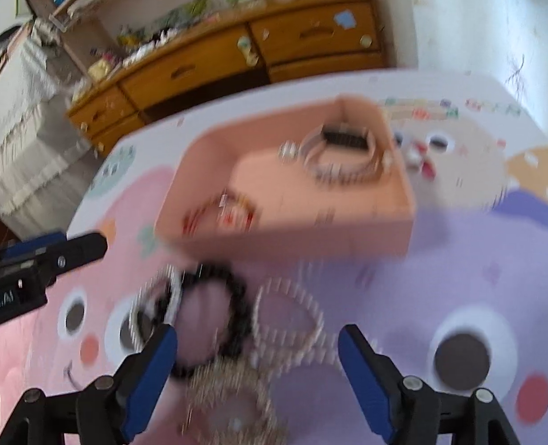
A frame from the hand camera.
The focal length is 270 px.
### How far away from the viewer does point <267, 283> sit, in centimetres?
Somewhere near 18.6 cm.

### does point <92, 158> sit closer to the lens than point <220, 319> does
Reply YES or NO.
NO.

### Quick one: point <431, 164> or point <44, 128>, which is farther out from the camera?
That would be point <44, 128>.

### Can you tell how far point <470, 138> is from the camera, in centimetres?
20.6 cm.

